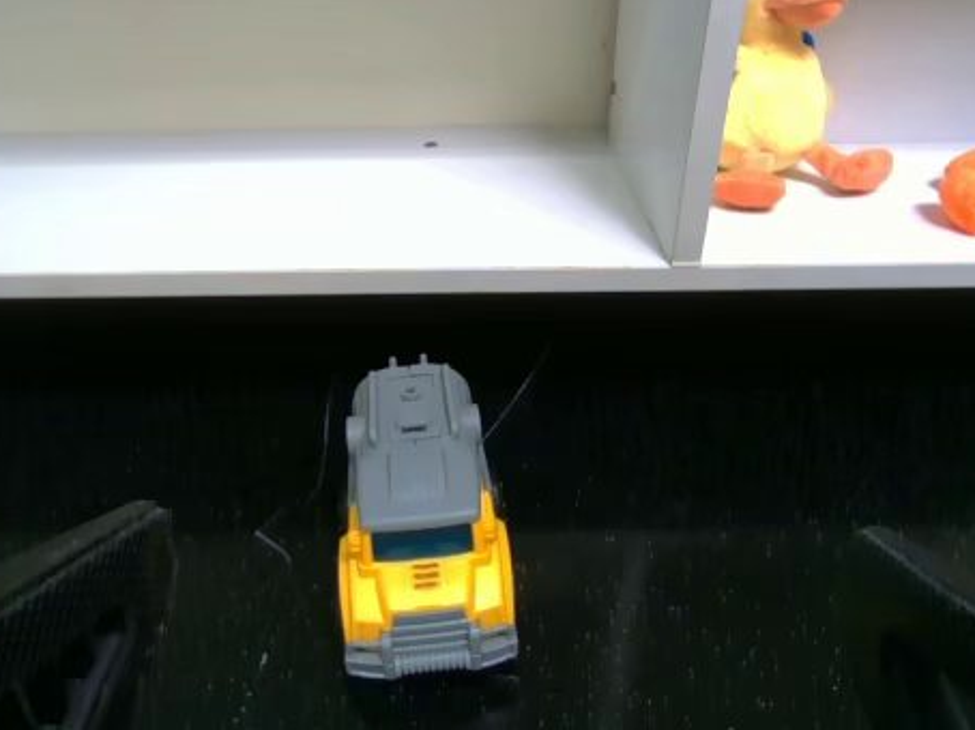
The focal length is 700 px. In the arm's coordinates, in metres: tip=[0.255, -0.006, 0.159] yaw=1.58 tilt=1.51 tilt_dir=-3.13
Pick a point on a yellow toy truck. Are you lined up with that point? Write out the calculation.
Yellow toy truck: pixel (426, 572)
Where the gripper would land if lowered vertically: below the image
Gap right in the image ≈ -0.020 m
Gap up in the image ≈ 0.085 m
Image right, in the arm's axes = (cos(yaw), sin(yaw)) = (cos(1.58), sin(1.58)) = (-0.009, 1.000)
Image up, in the arm's axes = (-sin(yaw), cos(yaw)) = (-1.000, -0.009)
Move = gap right × image right + gap up × image up = -0.020 × (-0.009, 1.000) + 0.085 × (-1.000, -0.009) = (-0.085, -0.021) m
Target = tip + move = (0.255, -0.006) + (-0.085, -0.021) = (0.170, -0.027) m
Distance to move = √((-0.085)² + (-0.021)²) = 0.088 m
Lined up (within 0.02 m)? 0.088 ≥ 0.02, so no
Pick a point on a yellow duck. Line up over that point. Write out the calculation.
Yellow duck: pixel (778, 95)
Where the gripper would land if lowered vertically: below the image
Gap right in the image ≈ 0.132 m
Gap up in the image ≈ 0.297 m
Image right, in the arm's axes = (cos(yaw), sin(yaw)) = (cos(1.58), sin(1.58)) = (-0.009, 1.000)
Image up, in the arm's axes = (-sin(yaw), cos(yaw)) = (-1.000, -0.009)
Move = gap right × image right + gap up × image up = 0.132 × (-0.009, 1.000) + 0.297 × (-1.000, -0.009) = (-0.298, 0.129) m
Target = tip + move = (0.255, -0.006) + (-0.298, 0.129) = (-0.043, 0.123) m
Distance to move = √((-0.298)² + 0.129²) = 0.325 m
Lined up already (within 0.02 m)? 0.325 ≥ 0.02, so no
